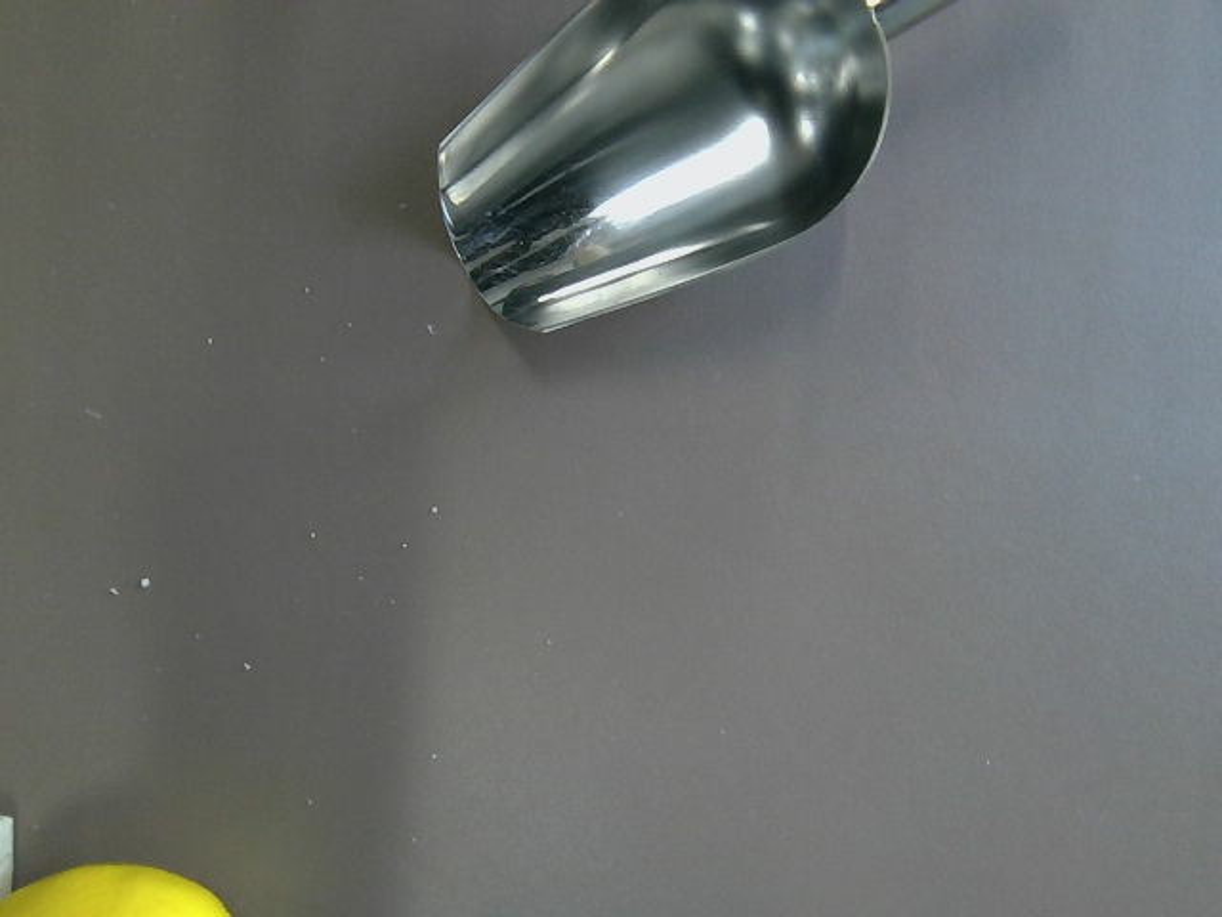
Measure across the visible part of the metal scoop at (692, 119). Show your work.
Actual size ≈ 14.8 cm
Opposite edges: (445, 220), (884, 42)
Size in pixels = √((884 − 445)² + (220 − 42)²) = 474 px
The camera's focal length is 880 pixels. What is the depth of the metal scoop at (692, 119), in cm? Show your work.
Distance = focal length × actual size / size in pixels = 880 × 14.8 / 474 = 27.5 cm
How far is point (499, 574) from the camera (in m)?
0.310
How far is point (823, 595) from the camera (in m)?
0.316
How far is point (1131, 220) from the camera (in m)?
0.316
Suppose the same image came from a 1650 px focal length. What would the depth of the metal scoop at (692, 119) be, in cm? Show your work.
Distance = focal length × actual size / size in pixels = 1650 × 14.8 / 474 = 51.5 cm
